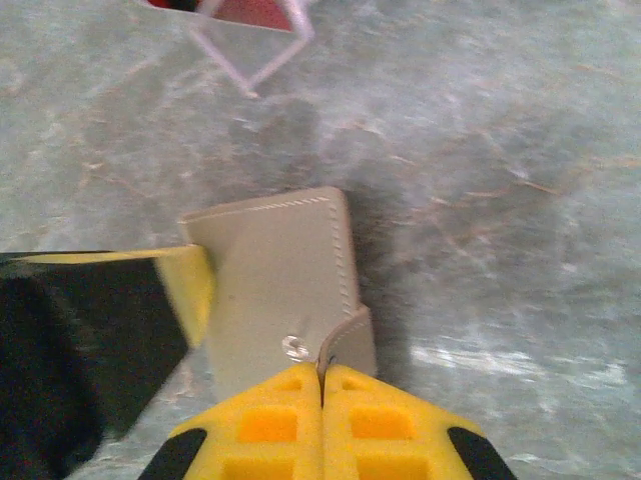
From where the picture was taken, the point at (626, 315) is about 11.1 cm away.
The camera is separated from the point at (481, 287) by 12.7 cm.
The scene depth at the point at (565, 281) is 11.6 cm.
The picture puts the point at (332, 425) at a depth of 6.4 cm.
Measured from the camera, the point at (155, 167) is 17.7 cm away.
